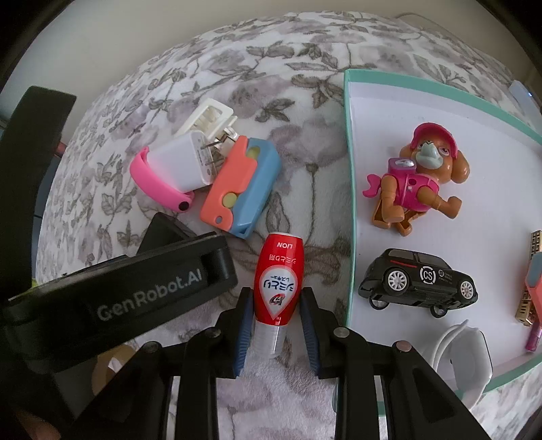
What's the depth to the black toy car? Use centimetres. 8.2
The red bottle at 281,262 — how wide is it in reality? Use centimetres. 2.5
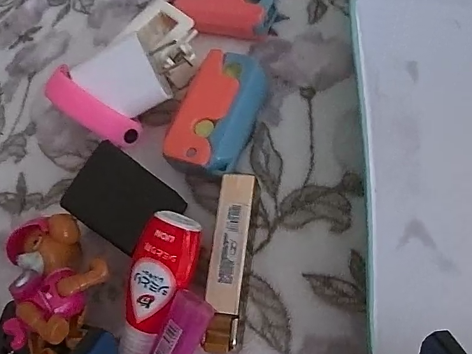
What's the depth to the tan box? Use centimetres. 17.6
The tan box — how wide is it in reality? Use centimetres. 1.8
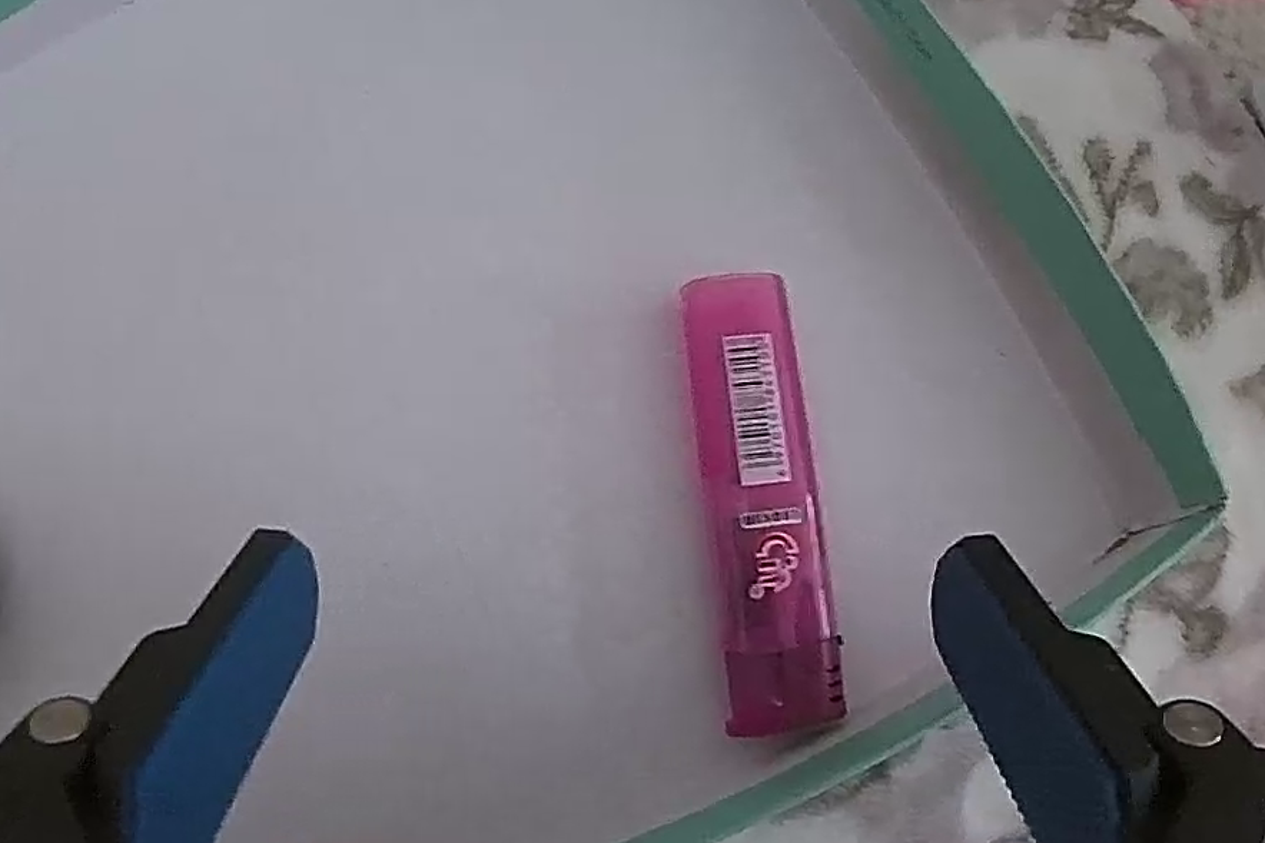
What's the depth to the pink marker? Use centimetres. 14.4
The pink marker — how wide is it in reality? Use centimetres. 1.8
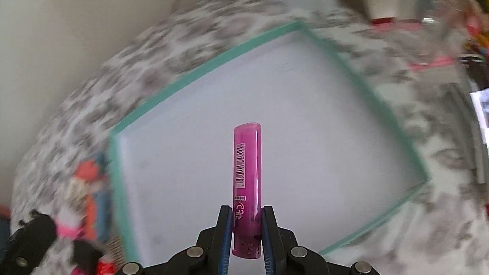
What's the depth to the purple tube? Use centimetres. 11.9
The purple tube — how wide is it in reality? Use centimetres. 1.6
